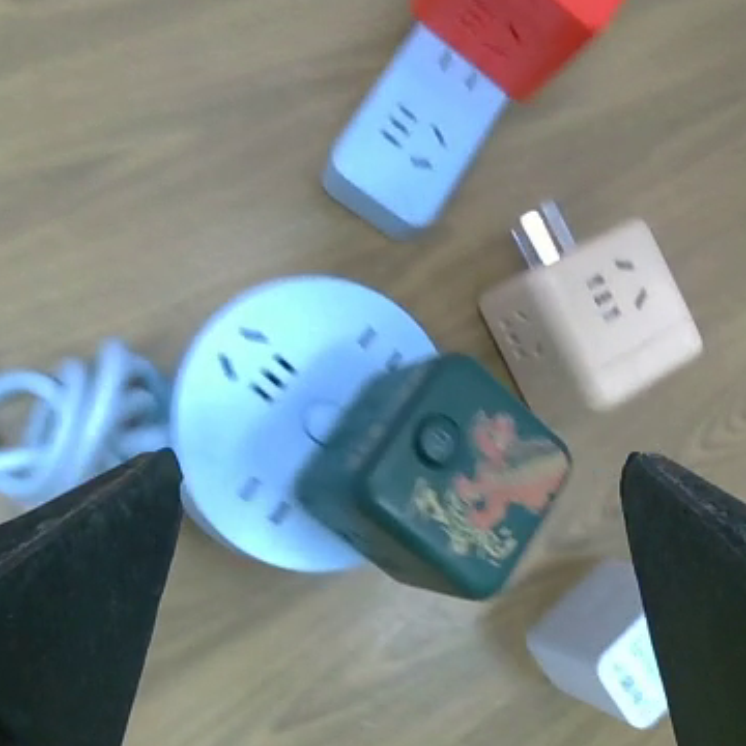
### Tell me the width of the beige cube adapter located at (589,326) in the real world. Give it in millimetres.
Probably around 70 millimetres.

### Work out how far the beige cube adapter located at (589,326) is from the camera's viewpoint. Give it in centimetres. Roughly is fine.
Estimated at 29 centimetres.

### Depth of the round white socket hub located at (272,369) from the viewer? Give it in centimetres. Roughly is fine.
I'd estimate 27 centimetres.

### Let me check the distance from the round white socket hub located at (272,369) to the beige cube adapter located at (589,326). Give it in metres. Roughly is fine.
They're about 0.11 metres apart.

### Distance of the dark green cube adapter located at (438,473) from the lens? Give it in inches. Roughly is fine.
Maybe 9 inches.

